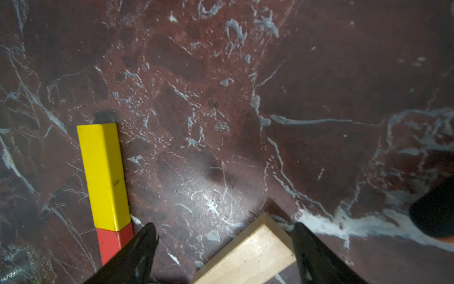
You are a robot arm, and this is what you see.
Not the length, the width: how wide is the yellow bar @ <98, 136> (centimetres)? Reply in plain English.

From the image, the width of the yellow bar @ <98, 136> is estimated at 3.2cm.

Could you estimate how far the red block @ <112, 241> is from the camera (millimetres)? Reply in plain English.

From the viewpoint of this photo, the red block @ <112, 241> is 146mm away.

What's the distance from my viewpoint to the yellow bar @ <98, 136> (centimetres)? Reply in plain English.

Seen from the camera, the yellow bar @ <98, 136> lies at a depth of 13.3cm.

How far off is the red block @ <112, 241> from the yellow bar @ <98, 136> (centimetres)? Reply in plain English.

The segment joining the yellow bar @ <98, 136> and the red block @ <112, 241> has a length of 9.0cm.

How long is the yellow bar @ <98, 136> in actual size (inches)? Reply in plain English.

The span of the yellow bar @ <98, 136> along its longest direction is 3.5in.

